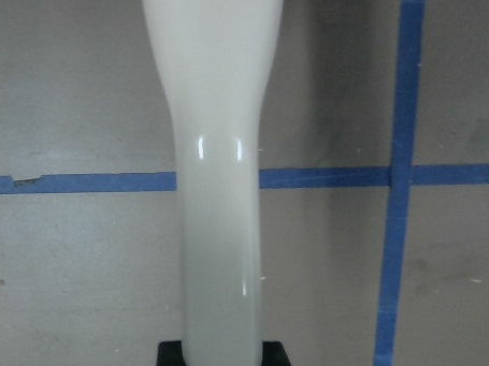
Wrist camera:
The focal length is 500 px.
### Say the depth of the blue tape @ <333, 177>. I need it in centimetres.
23.7 centimeters

